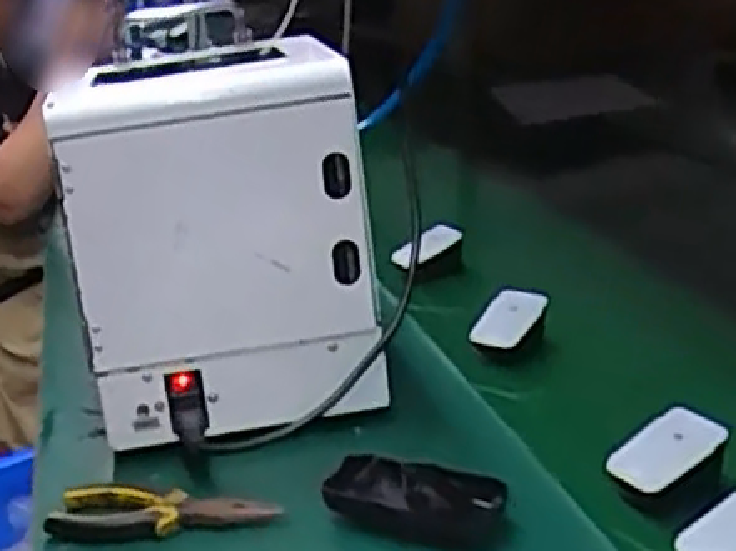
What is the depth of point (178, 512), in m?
0.700
